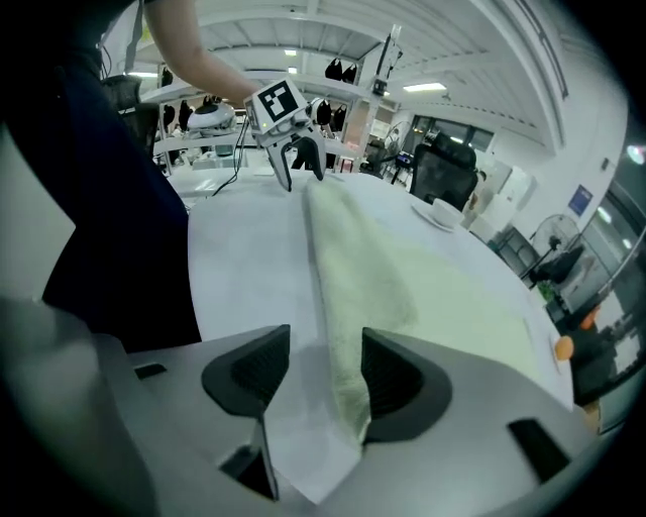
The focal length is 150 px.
camera-to-point at 375,182 minus camera-to-point at 310,389? In mm, please. Return JSON. -> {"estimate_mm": 405}
Determine whether the point at 217,152 or the point at 222,234 is closer to the camera. Return JSON. -> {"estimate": "point at 222,234"}
How much more distant from the viewpoint is the point at 313,145 than the point at 192,221? In mm, please. Return JSON. -> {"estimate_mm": 58}
How far back from the lens is the point at 254,218? In mm, please. Return JSON. -> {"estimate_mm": 231}
Find the distance between the point at 222,234 and the point at 254,218. In mm, please. Return JSON. -> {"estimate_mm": 59}
